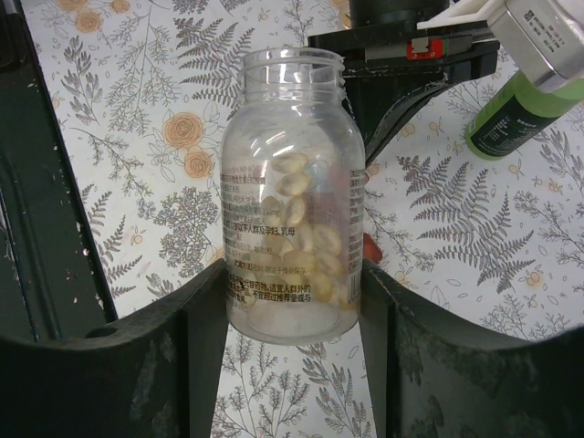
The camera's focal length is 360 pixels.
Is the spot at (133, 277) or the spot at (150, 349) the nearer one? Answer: The spot at (150, 349) is the nearer one.
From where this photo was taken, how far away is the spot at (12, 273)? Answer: Close to 317 mm.
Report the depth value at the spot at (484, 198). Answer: The depth is 344 mm.
